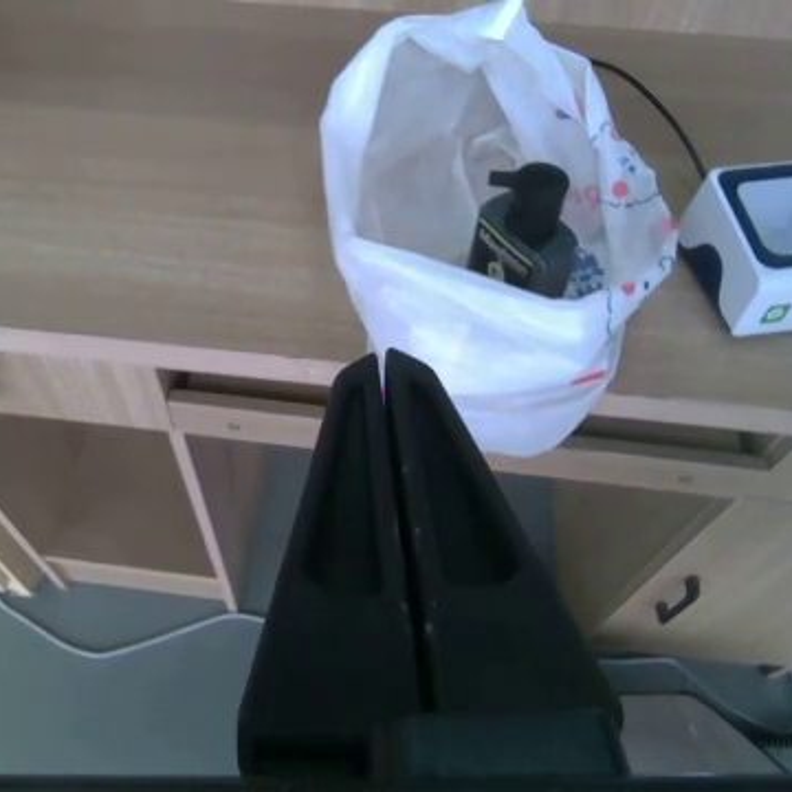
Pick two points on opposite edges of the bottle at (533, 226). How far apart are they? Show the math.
Actual size ≈ 6.1 cm
Edge pixels: (479, 213), (575, 237)
Size in the image = √((575 - 479)² + (237 - 213)²) = 99 px
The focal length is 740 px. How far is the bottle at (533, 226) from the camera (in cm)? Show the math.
Distance = focal length × actual size / size in the image = 740 × 6.1 / 99 = 45.6 cm
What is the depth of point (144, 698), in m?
1.083
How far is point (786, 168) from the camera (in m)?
0.546
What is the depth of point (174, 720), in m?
1.064
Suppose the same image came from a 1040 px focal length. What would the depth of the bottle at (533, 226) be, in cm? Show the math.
Distance = focal length × actual size / size in the image = 1040 × 6.1 / 99 = 64.1 cm
